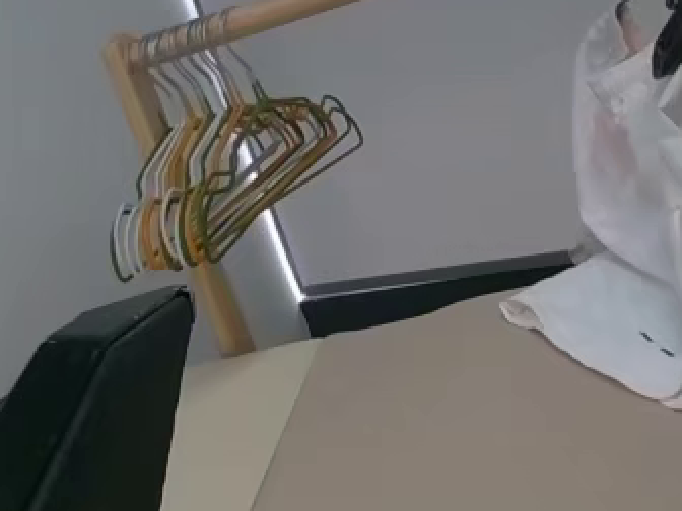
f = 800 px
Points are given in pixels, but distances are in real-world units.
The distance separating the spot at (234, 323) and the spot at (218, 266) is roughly 6.2cm.
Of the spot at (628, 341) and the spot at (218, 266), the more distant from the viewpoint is the spot at (218, 266).
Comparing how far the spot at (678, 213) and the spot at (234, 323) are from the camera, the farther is the spot at (234, 323).
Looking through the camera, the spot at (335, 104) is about 89.1cm away.
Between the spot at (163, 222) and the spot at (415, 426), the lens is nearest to the spot at (415, 426).
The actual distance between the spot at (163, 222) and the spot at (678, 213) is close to 41.1cm.
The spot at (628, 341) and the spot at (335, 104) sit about 45.2cm from each other.
